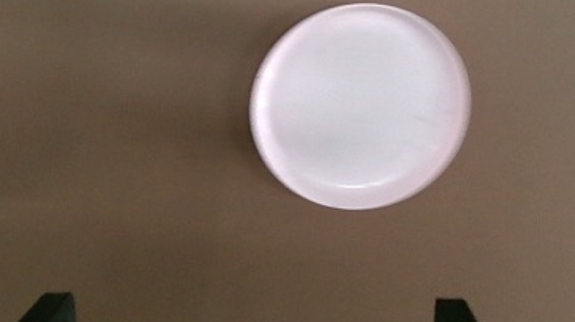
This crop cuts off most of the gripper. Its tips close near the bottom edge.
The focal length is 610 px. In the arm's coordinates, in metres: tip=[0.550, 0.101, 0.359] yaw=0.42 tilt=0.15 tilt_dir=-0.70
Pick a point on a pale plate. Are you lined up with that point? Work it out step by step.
Pale plate: pixel (362, 101)
Going straight down, the gripper lands at: (255, 52)
Offset right in the picture ≈ 0.093 m
Offset up in the picture ≈ -0.047 m
Picture right, in the arm's axes = (cos(yaw), sin(yaw)) = (cos(0.42), sin(0.42)) = (0.913, 0.408)
Picture up, in the arm's axes = (-sin(yaw), cos(yaw)) = (-0.408, 0.913)
Move = offset right * picture right + offset up * picture up = 0.093 * (0.913, 0.408) + (-0.047) * (-0.408, 0.913) = (0.104, -0.005) m
Target = tip + move = (0.550, 0.101) + (0.104, -0.005) = (0.654, 0.096) m
Length of the move = sqrt(0.104^2 + (-0.005)^2) = 0.104 m
Lined up (within 0.02 m)? 0.104 >= 0.02, so no
